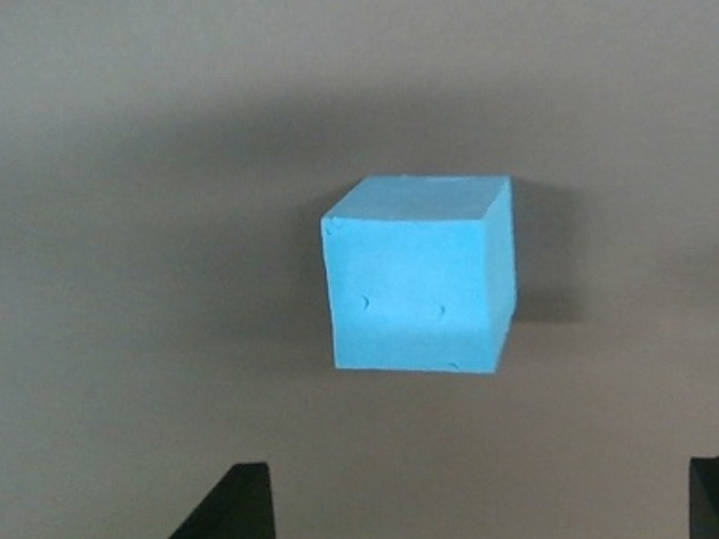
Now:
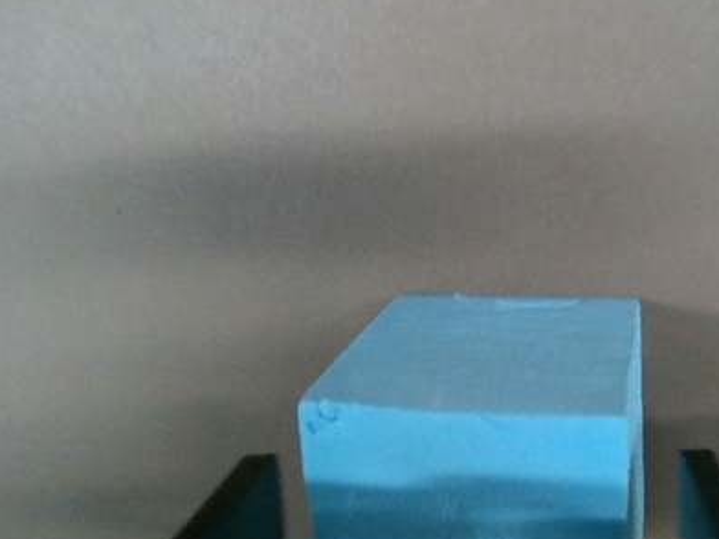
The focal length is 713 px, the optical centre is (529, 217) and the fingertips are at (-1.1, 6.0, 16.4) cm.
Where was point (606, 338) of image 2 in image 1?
[485, 192]
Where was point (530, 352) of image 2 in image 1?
[442, 199]
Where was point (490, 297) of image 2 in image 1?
[422, 176]
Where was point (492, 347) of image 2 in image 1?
[421, 197]
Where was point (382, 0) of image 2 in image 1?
[355, 0]
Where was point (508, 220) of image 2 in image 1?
[433, 134]
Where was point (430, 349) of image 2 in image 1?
[388, 198]
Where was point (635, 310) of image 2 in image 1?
[505, 181]
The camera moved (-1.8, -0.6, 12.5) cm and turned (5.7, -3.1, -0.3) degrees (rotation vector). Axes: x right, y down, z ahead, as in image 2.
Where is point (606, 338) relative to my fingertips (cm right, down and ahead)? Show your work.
Same point in image 1: (485, 192)
Lens distortion: small
Corrected for the turn = (485, 192) rotated by (-5.7, 3.1, 0.3) degrees = (524, 263)
Disparity in x = 524 − 606 = -82 px
Pixels from centre = 524 − 529 = -5 px
Depth = (focal length × move right − pixels from centre × move ahead) ÷ disparity = (713 × (-1.8) − (-5) × 12.5) ÷ (-82) = (-1283.4 − (-62.5)) ÷ (-82) = -1220.9 ÷ (-82) = 14.9 cm
Right of the camera = (x − centre x) × depth ÷ focal length = (606 − 529) × 14.9 ÷ 713 = 1.6 cm
Down from the camera = (y − centre y) × depth ÷ focal length = (338 − 217) × 14.9 ÷ 713 = 2.5 cm
Offset = (right, down, depth) − fingertips = (1.6, 2.5, 14.9) − (-1.1, 6.0, 16.4) = (2.7, -3.5, -1.5) cm
Between the fingers? no
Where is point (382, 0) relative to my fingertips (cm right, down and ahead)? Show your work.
Same point in image 1: (355, 0)
Lens distortion: small
Corrected for the turn = (355, 0) rotated by (-5.7, 3.1, 0.3) degrees = (400, 77)
Disparity in y = 77 − 0 = 77 px
Pixels from centre = 77 − 217 = -140 px
Depth = (focal length × move down − pixels from centre × move ahead) ÷ disparity = (713 × (-0.6) − (-140) × 12.5) ÷ 77 = (-427.8 − (-1750)) ÷ 77 = 1322.2 ÷ 77 = 17.2 cm
Right of the camera = (x − centre x) × depth ÷ focal length = (382 − 529) × 17.2 ÷ 713 = -3.5 cm
Down from the camera = (y − centre y) × depth ÷ focal length = (0 − 217) × 17.2 ÷ 713 = -5.2 cm
Offset = (right, down, depth) − fingertips = (-3.5, -5.2, 17.2) − (-1.1, 6.0, 16.4) = (-2.4, -11.2, 0.8) cm
Between the fingers? no
